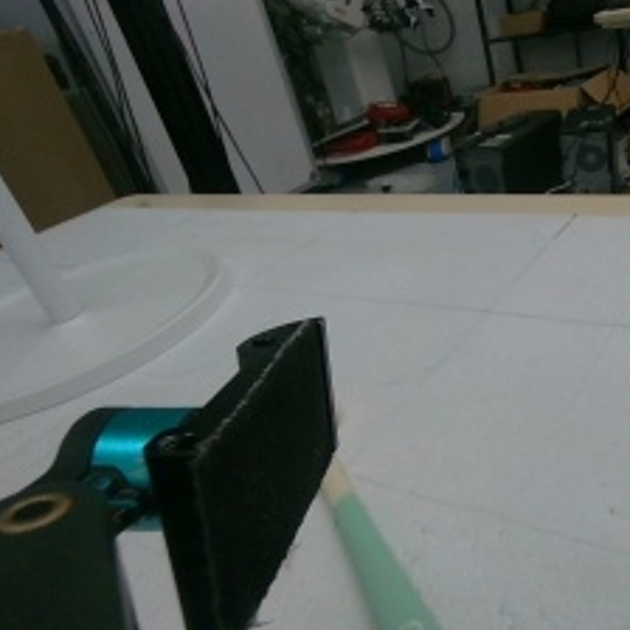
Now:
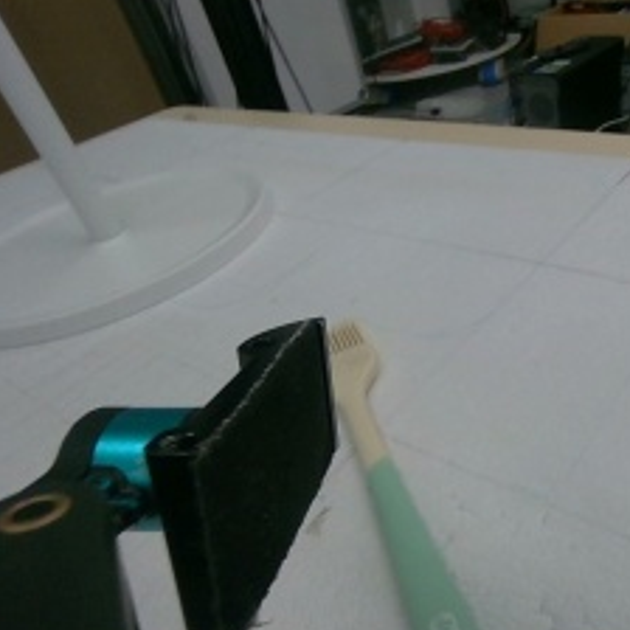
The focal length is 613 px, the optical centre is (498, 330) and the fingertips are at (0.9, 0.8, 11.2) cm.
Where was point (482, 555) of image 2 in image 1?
[444, 570]
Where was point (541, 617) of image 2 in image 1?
[500, 617]
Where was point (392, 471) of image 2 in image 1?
[357, 505]
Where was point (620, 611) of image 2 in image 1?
[571, 603]
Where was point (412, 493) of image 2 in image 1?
[376, 523]
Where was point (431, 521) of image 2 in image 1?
[396, 545]
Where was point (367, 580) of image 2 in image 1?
[338, 603]
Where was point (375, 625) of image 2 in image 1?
out of view
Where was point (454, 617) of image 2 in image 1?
[420, 623]
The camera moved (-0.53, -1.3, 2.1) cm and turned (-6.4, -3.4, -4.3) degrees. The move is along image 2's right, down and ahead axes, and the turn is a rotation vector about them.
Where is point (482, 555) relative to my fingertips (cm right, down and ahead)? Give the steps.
Match in image 1: (444, 570)
Lens distortion: small
Without the rotation = (444, 570) rotated by (6.4, 3.4, 4.3) degrees = (467, 490)
Shift in y = 490 - 555 = -65 px
Pixels from centre = 490 - 330 = 160 px
Depth = (focal length · move down - pixels from centre · move ahead) / shift = (613 · (-1.3) - 160 · 2.1) / (-65) = (-796.9 - 336) / (-65) = -1132.9 / (-65) = 17.4 cm
Right of the camera = (x - centre x) · depth / focal length = (482 - 498) · 17.4 / 613 = -0.5 cm
Down from the camera = (y - centre y) · depth / focal length = (555 - 330) · 17.4 / 613 = 6.4 cm
Offset = (right, down, depth) - fingertips = (-0.5, 6.4, 17.4) - (0.9, 0.8, 11.2) = (-1.4, 5.6, 6.2) cm
Between the fingers? no
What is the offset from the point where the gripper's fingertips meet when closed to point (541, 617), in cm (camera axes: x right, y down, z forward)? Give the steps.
Match in image 1: (500, 617)
Lens distortion: small
Without the rotation = (500, 617) rotated by (6.4, 3.4, 4.3) degrees = (517, 538)
Shift in y = 538 - 617 = -79 px
Pixels from centre = 538 - 330 = 208 px
Depth = (focal length · move down - pixels from centre · move ahead) / shift = (613 · (-1.3) - 208 · 2.1) / (-79) = (-796.9 - 436.8) / (-79) = -1233.7 / (-79) = 15.6 cm
Right of the camera = (x - centre x) · depth / focal length = (541 - 498) · 15.6 / 613 = 1.1 cm
Down from the camera = (y - centre y) · depth / focal length = (617 - 330) · 15.6 / 613 = 7.3 cm
Offset = (right, down, depth) - fingertips = (1.1, 7.3, 15.6) - (0.9, 0.8, 11.2) = (0.2, 6.5, 4.4) cm
Between the fingers? no
